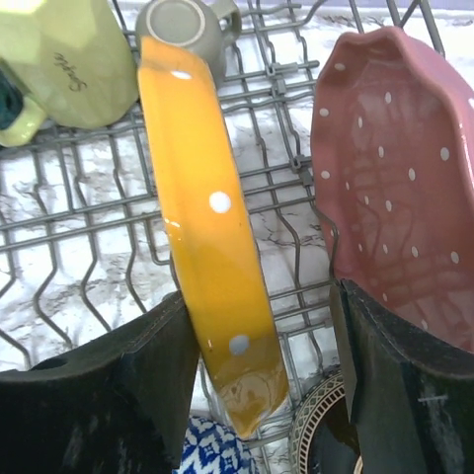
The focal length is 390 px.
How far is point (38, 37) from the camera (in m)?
0.21
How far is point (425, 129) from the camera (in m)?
0.17
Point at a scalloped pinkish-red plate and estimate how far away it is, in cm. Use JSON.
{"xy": [415, 187], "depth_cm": 19.3}
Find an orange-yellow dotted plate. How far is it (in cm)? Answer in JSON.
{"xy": [206, 217], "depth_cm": 11.7}
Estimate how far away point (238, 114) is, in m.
0.33
